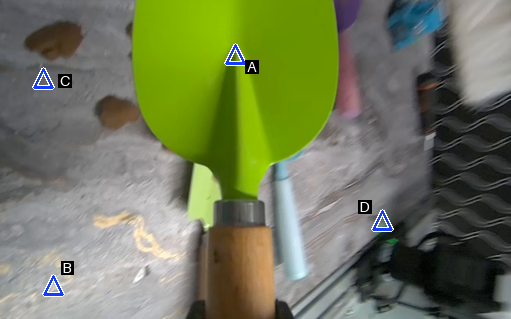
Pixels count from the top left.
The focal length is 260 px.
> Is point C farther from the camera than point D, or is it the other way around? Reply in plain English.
Point D is deeper.
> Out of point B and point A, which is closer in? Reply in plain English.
Point A is closest.
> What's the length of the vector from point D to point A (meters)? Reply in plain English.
Somewhere around 0.476 meters.
